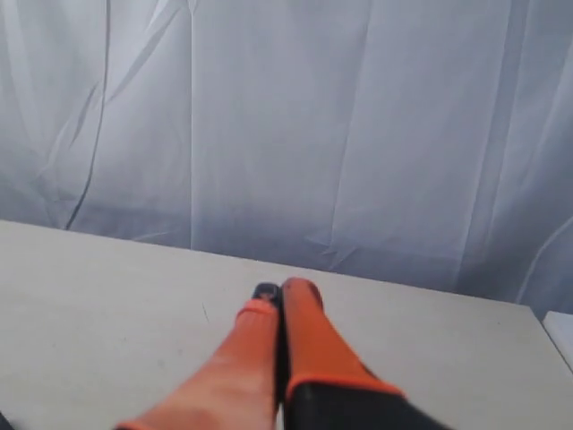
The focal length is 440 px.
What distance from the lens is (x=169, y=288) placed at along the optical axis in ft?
2.045

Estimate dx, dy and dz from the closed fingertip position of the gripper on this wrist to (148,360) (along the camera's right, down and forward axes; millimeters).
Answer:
(-156, 154, 387)

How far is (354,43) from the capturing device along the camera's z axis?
1.977ft

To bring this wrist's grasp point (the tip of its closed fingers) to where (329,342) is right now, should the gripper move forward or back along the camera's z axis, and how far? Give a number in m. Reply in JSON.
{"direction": "back", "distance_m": 0.035}

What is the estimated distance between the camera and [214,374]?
0.074 m

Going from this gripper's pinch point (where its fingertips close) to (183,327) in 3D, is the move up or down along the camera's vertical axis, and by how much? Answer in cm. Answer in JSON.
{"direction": "down", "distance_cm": 13.1}

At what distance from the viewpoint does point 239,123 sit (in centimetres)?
67.6

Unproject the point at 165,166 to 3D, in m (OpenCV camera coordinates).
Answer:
(-0.198, -0.052, 0.732)

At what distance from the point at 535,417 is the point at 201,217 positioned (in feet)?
1.791

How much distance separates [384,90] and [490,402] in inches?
16.33

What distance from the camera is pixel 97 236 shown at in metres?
0.716

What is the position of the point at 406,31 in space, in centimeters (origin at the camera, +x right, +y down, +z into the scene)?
(16.1, -22.0, 58.9)

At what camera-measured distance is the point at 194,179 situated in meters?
0.735

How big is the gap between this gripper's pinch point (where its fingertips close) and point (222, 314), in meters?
0.489

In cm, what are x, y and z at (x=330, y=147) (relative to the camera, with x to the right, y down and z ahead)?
(7.0, -7.7, 67.7)

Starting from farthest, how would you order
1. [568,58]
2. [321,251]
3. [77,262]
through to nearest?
[321,251]
[77,262]
[568,58]

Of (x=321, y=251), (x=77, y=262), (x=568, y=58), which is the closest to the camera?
(x=568, y=58)

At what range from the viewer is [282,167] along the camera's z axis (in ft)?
2.303

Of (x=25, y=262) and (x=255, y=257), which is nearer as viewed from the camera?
(x=25, y=262)

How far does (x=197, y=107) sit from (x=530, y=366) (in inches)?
22.81

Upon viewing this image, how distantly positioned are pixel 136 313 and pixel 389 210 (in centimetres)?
41.0

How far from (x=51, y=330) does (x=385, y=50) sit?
553 millimetres

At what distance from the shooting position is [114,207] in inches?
31.04

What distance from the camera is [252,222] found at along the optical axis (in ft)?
2.483

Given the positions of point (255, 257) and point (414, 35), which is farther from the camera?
point (255, 257)

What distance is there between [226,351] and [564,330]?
690 mm

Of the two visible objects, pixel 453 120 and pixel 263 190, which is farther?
pixel 263 190
